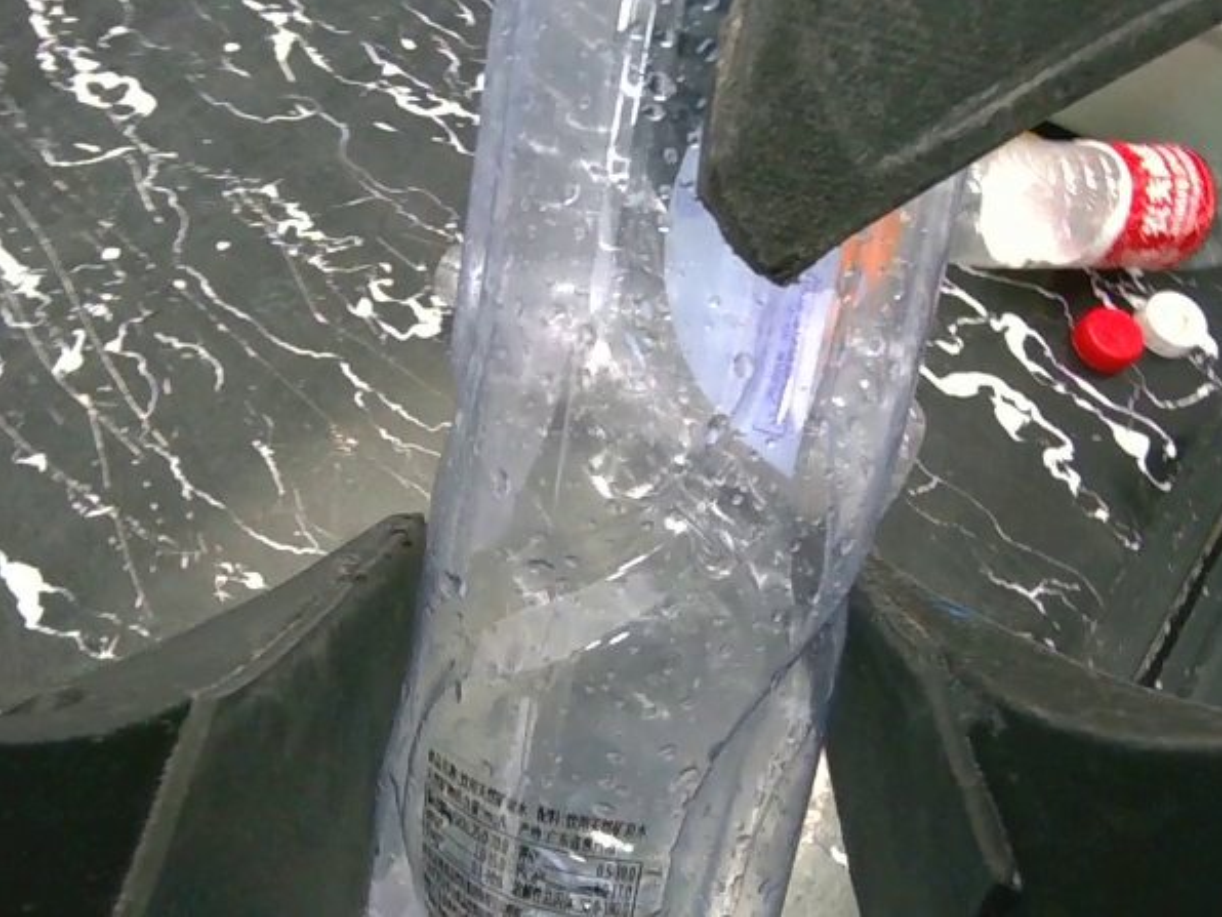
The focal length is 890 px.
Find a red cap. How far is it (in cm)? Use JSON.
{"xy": [1106, 333], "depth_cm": 43.7}
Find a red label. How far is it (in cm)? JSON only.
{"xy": [1171, 208], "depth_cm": 41.7}
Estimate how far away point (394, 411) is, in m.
0.386
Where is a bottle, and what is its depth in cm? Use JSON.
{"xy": [1075, 204], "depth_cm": 41.7}
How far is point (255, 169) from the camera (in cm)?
42.9
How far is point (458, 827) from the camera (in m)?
0.110
